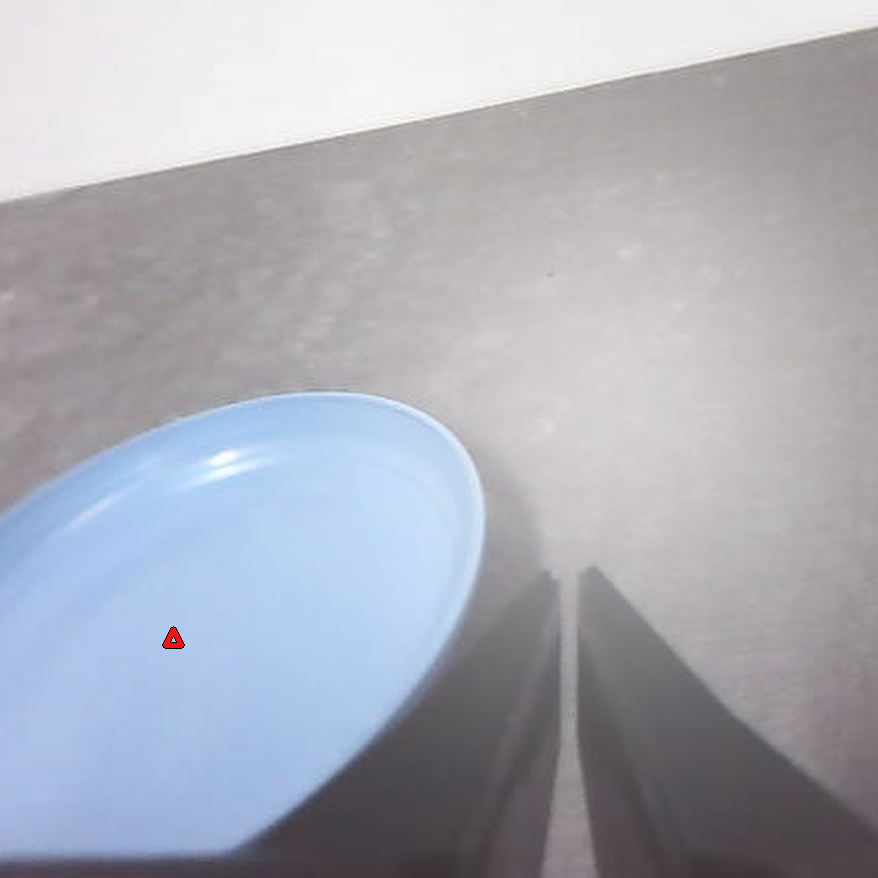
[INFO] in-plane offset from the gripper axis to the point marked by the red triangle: Left by 13 centimetres, then down by 12 centimetres
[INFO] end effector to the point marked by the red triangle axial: 15 centimetres
